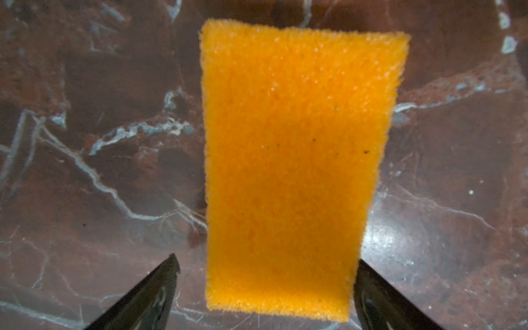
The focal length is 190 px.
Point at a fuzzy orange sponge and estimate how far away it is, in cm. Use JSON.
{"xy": [285, 157], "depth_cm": 7.1}
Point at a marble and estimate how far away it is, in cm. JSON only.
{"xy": [85, 142], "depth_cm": 9.3}
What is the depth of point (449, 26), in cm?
7.6
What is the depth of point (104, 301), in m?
0.117
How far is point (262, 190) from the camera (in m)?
0.074
